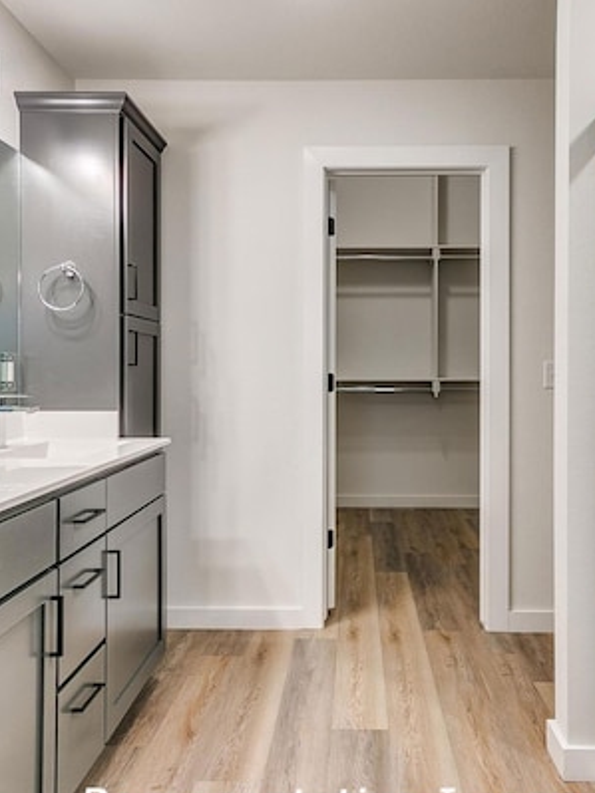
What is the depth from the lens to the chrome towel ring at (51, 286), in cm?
249.0
